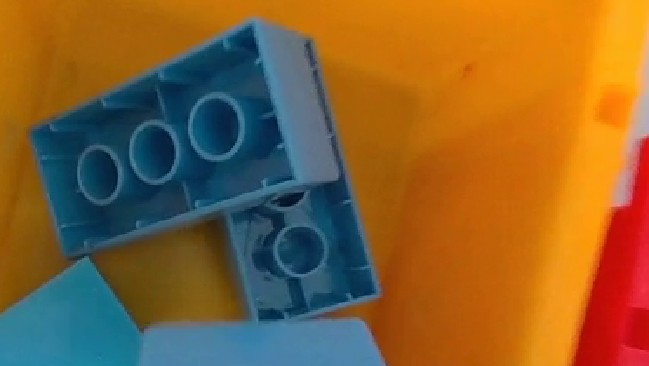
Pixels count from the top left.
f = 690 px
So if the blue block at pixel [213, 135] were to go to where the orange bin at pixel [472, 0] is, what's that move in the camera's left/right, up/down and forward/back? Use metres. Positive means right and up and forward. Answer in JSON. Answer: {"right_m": 0.051, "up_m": 0.027, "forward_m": 0.000}
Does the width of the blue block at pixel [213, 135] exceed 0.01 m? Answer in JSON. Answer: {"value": true}
